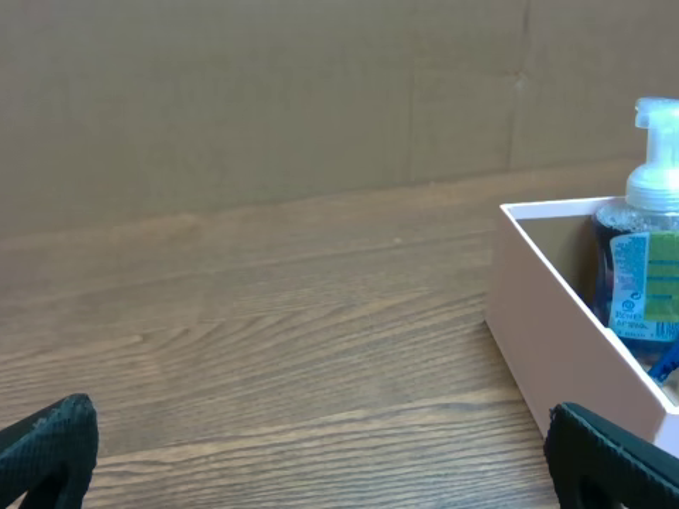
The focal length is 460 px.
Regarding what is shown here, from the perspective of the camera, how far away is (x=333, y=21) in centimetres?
52.5

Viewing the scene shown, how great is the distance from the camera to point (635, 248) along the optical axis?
0.981 feet

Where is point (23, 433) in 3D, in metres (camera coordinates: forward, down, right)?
(0.072, 0.029, -0.051)

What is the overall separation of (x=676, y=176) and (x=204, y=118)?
469mm

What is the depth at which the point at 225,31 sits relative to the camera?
20.01 inches

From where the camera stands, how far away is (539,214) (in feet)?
1.11

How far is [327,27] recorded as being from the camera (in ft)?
1.73

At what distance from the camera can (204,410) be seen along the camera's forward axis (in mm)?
314

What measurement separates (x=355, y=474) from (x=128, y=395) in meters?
0.18

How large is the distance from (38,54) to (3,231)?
23.0 centimetres

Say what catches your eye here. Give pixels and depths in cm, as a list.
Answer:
- brown cardboard wall [225,99]: 54.4 cm
- bottle [666,241]: 28.9 cm
- box [550,340]: 26.3 cm

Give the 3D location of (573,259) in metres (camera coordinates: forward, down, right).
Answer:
(0.361, 0.004, 0.182)

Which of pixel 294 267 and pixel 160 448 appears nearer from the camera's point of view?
pixel 160 448

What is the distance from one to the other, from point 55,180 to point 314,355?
0.42 m

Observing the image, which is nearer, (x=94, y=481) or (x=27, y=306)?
(x=94, y=481)

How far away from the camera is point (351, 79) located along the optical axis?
0.56m

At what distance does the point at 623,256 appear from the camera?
1.001ft

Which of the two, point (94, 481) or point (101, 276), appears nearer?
point (94, 481)
